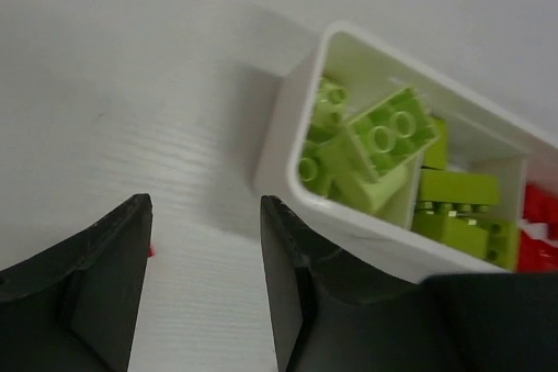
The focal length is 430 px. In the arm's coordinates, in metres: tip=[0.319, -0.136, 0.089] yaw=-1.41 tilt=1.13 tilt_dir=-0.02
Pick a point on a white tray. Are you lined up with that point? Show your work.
White tray: pixel (494, 143)
Spot straight below the gripper: (160, 220)
Offset right in the picture ≈ 0.209 m
Offset up in the picture ≈ 0.048 m
Picture right, in the arm's axes = (cos(yaw), sin(yaw)) = (cos(-1.41), sin(-1.41)) = (0.160, -0.987)
Picture up, in the arm's axes = (-sin(yaw), cos(yaw)) = (0.987, 0.160)
Move = offset right × picture right + offset up × picture up = 0.209 × (0.160, -0.987) + 0.048 × (0.987, 0.160) = (0.081, -0.199) m
Target = tip + move = (0.319, -0.136) + (0.081, -0.199) = (0.400, -0.335) m
Length of the move = √(0.081² + (-0.199)²) = 0.215 m
Lined up (within 0.02 m)? 0.215 ≥ 0.02, so no
